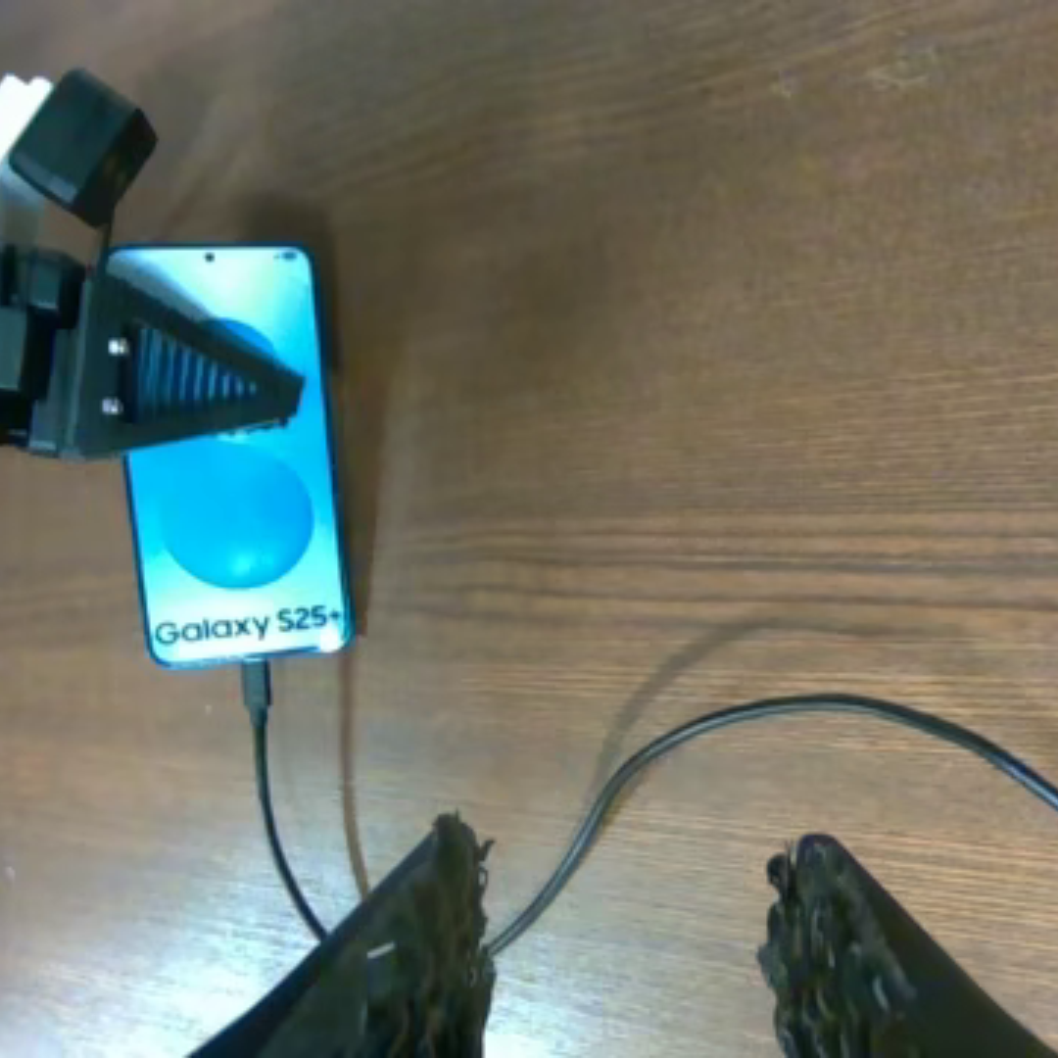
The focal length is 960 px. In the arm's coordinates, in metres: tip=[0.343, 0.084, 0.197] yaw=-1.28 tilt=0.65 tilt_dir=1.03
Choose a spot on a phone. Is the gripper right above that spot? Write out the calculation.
Phone: pixel (233, 509)
Where the gripper would land: (966, 669)
Gap right in the picture ≈ -0.263 m
Gap up in the picture ≈ 0.050 m
Picture right, in the arm's axes = (cos(yaw), sin(yaw)) = (cos(-1.28), sin(-1.28)) = (0.287, -0.958)
Picture up, in the arm's axes = (-sin(yaw), cos(yaw)) = (0.958, 0.287)
Move = gap right × picture right + gap up × picture up = -0.263 × (0.287, -0.958) + 0.050 × (0.958, 0.287) = (-0.028, 0.266) m
New position = tip + move = (0.343, 0.084) + (-0.028, 0.266) = (0.315, 0.350) m
Distance to move = √((-0.028)² + 0.266²) = 0.267 m
Lined up (within 0.02 m)? 0.267 ≥ 0.02, so no
